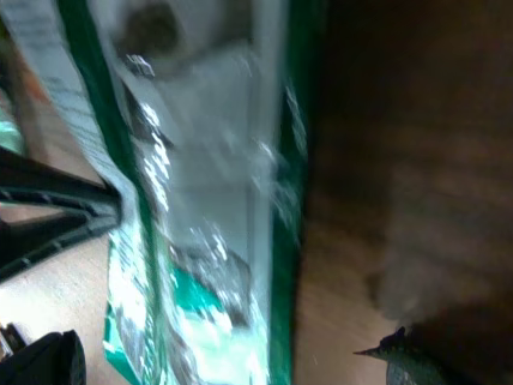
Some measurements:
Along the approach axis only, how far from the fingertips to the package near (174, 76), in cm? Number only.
1.6

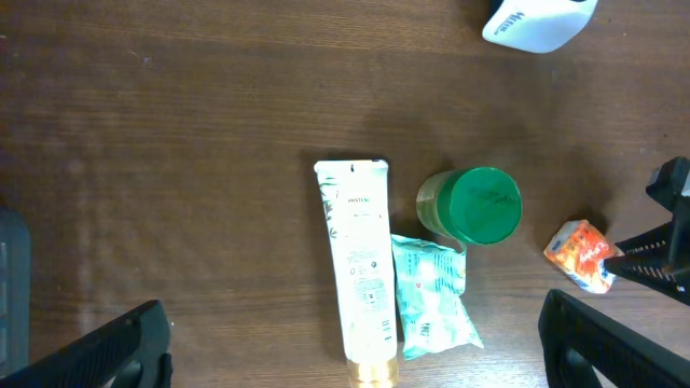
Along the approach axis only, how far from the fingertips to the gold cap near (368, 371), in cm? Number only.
14.2

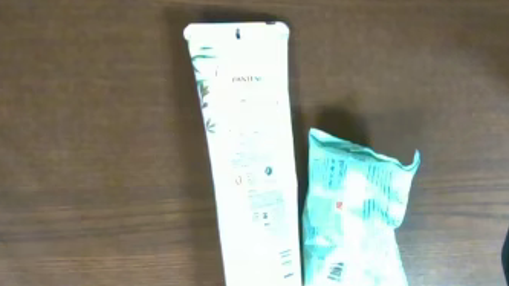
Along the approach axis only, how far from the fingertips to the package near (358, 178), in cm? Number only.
19.4

